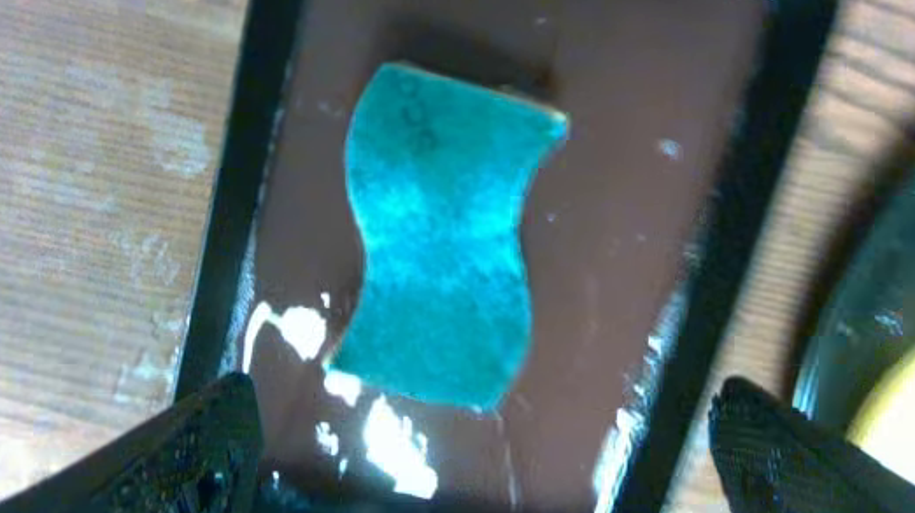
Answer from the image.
L/R offset to the green sponge at (449, 144) from the tips? Answer in a sentence.
Centering the tool tip on the green sponge at (449, 144) calls for a sideways translation of 12 mm to the left.
From the tips of the fingers, how far forward along the approach axis is the green sponge at (449, 144)? Answer in a sentence.
The forward offset of the green sponge at (449, 144) from the gripper's fingertips along the gripper's axis is 113 mm.
in gripper frame, up/down to the green sponge at (449, 144)? Answer in a sentence.
Looking through the wrist camera, the vertical separation between the gripper's forward line and the green sponge at (449, 144) is 5 mm up.
